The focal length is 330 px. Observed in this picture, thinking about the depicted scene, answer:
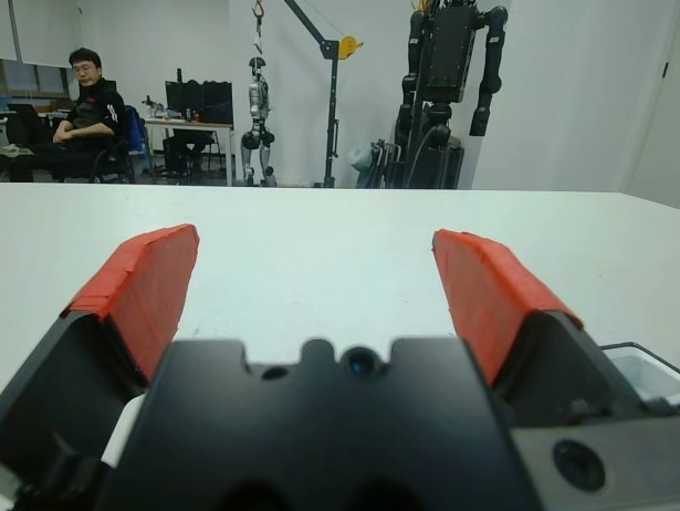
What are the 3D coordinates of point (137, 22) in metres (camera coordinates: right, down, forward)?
(-1.741, -2.006, 2.793)

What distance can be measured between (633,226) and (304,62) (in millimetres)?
2437

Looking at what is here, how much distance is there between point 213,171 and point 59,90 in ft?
5.193

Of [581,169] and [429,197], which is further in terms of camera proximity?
[581,169]

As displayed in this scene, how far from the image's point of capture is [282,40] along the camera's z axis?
239.0cm

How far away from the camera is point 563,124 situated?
2.486m

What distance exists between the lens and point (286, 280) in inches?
12.01

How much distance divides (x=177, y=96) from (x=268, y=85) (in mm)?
784

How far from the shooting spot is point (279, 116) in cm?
259.1

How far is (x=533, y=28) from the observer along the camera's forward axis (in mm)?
2235

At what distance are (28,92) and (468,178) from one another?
12.379ft

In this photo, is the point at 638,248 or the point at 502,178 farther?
the point at 502,178

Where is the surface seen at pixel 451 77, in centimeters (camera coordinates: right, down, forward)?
(49.3, -78.6, 153.7)

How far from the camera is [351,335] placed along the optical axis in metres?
0.232

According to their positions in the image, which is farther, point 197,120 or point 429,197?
point 197,120

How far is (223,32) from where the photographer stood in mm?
2874

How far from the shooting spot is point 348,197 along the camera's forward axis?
26.18 inches
